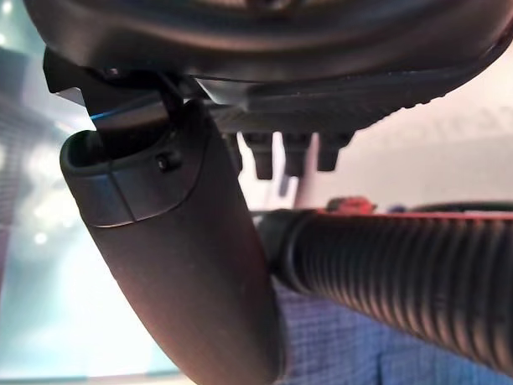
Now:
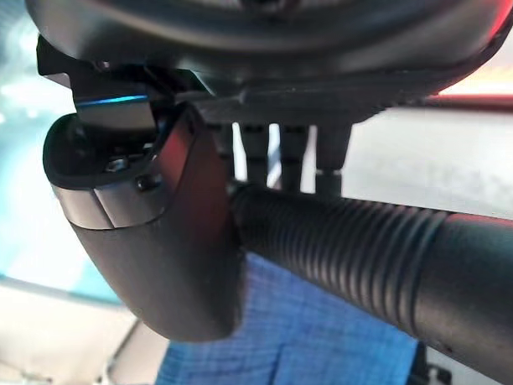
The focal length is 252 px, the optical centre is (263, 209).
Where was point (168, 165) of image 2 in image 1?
moved
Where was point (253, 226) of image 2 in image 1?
moved
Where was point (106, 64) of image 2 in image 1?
on the gripper
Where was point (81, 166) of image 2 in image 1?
on the gripper
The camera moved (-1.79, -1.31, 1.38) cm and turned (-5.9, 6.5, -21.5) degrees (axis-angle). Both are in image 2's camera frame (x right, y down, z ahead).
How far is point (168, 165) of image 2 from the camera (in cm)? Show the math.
Same point in image 1: it moved, so can't triangulate
Depth by eye ≈ 6.2 cm
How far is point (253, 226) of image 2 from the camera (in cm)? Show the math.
Same point in image 1: it moved, so can't triangulate
Depth by eye ≈ 10.4 cm
